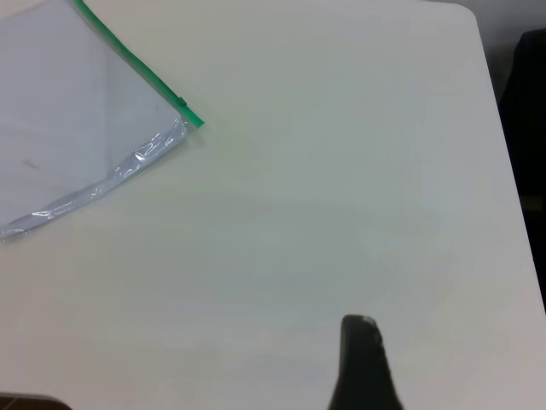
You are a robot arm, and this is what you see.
the bag located at 77,128 distance from viewpoint (metres) = 0.563
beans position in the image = Beans not visible.
